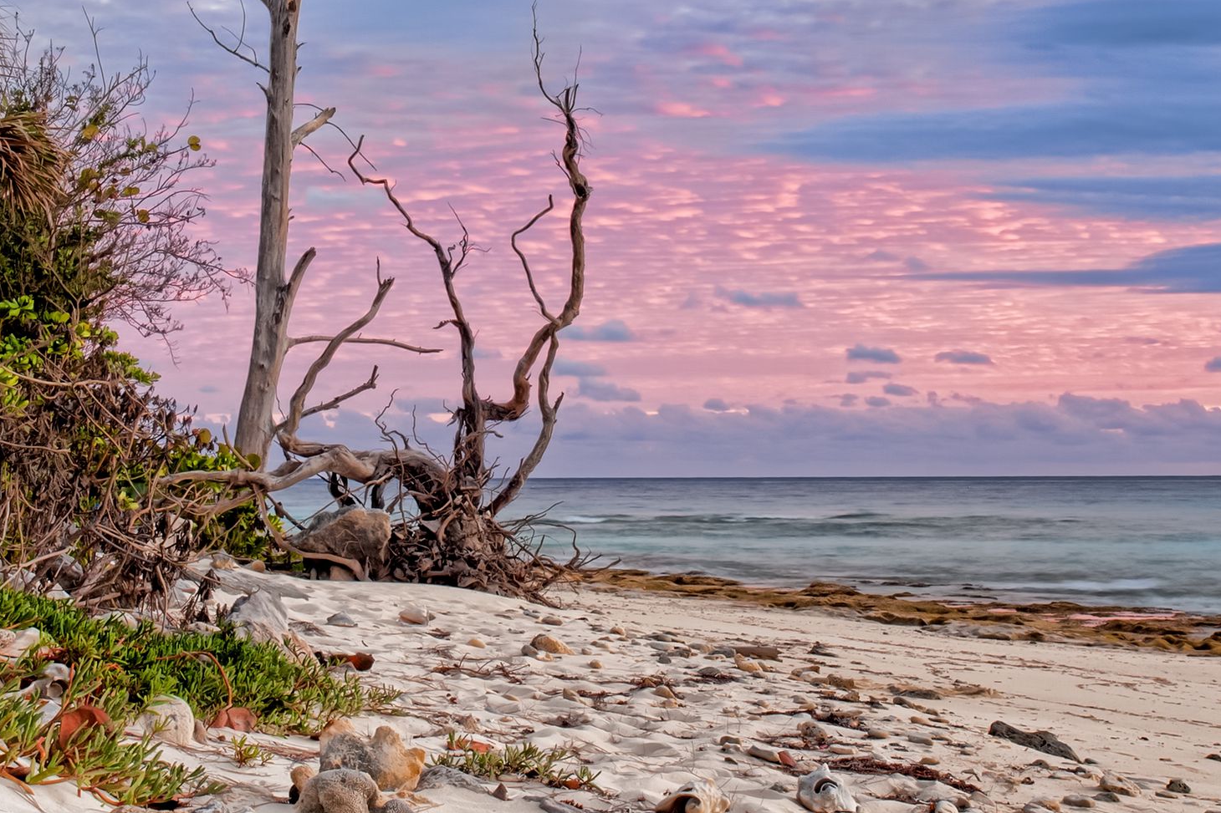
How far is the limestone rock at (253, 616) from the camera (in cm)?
706.2
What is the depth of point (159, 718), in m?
4.45
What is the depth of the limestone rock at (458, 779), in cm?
452.3
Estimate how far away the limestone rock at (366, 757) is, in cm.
420.7
